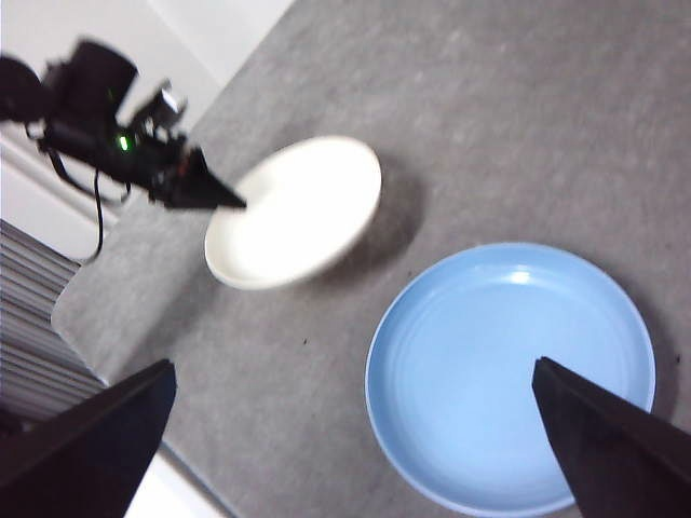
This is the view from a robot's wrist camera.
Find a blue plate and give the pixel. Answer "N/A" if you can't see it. x=507, y=372
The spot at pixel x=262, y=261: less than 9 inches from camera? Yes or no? no
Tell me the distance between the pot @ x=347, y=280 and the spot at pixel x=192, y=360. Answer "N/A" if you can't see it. N/A
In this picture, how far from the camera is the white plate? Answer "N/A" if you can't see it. ~20.9 inches
